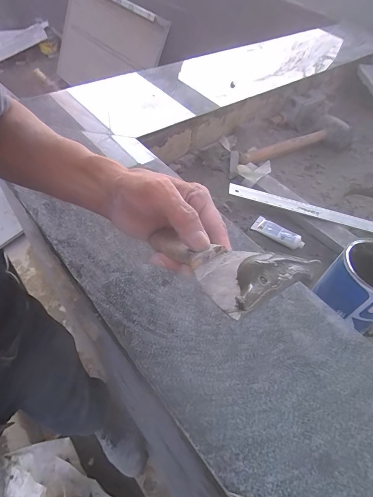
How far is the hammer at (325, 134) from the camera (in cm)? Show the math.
Edge pixels: (239, 156), (352, 135)
True size parallel to the image plane ≈ 27.9 cm
Size in the image = √((352 − 239)² + (156 − 135)²) = 115 px
Focal length ≈ 300 px
Depth = focal length × true size / size in the image = 300 × 27.9 / 115 = 72.8 cm
